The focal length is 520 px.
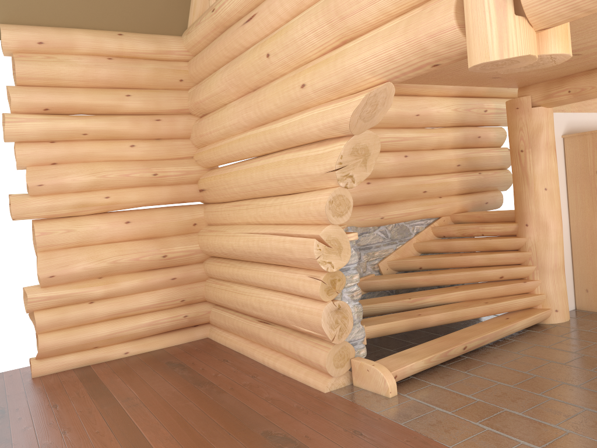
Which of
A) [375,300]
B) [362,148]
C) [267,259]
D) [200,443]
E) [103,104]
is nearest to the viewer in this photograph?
[200,443]

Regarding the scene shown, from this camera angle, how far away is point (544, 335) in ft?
20.2

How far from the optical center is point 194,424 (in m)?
4.60

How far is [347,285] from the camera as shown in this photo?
5.21 metres

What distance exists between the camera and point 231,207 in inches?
269

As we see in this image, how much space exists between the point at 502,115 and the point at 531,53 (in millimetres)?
5585

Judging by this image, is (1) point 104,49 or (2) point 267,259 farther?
(1) point 104,49

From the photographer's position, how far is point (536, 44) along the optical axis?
3.05 m

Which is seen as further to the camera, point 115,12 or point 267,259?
point 115,12

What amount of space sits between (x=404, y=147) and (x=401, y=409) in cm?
386

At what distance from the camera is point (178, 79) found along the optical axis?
7349 mm

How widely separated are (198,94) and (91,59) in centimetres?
142

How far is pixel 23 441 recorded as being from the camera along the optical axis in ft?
15.1

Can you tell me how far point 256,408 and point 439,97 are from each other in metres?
5.16

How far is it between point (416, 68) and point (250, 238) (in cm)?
295

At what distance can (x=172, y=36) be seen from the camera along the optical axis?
24.2 feet

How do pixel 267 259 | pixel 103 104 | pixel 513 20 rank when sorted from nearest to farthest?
1. pixel 513 20
2. pixel 267 259
3. pixel 103 104

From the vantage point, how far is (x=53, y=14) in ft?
21.4

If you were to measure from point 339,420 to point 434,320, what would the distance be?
201 cm

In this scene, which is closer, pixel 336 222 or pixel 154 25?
pixel 336 222

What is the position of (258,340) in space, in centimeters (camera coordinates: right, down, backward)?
(-49, 143, -633)

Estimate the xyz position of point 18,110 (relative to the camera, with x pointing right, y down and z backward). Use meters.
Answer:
(-3.44, -1.40, -6.36)

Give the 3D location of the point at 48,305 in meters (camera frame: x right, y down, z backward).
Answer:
(-3.18, 1.03, -6.57)
